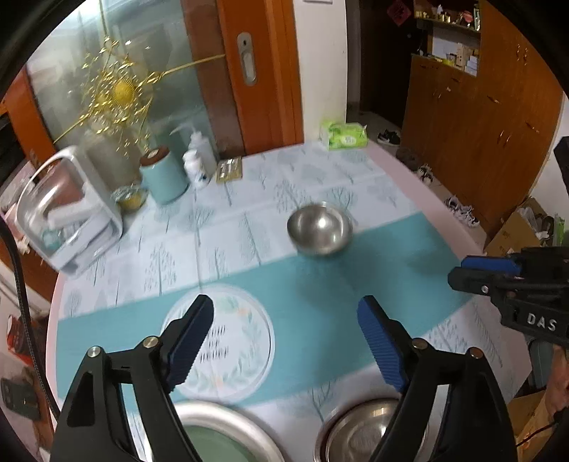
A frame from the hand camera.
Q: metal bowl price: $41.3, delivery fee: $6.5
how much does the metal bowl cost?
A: the metal bowl costs $41.3.
Q: What is the distance between the camera and the white plate at (231,423)? Reply in plain English.
A: 8.5 inches.
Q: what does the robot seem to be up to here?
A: it looks like it's getting ready to handle the dishes on the table, though the exact task isn't clear.
Q: How much distance separates the camera from the small steel bowl at (320,229)? Reply in plain English.
A: Estimated at 15.2 inches.
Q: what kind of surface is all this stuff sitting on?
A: it's on a table with a white and teal covering that has a leafy print, in what looks like a home.
Q: For this image, is the teal canister at (164,177) less than 8 inches away from the camera? Yes or no?
A: no
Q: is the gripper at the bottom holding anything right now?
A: nothing, the jaws are open and empty
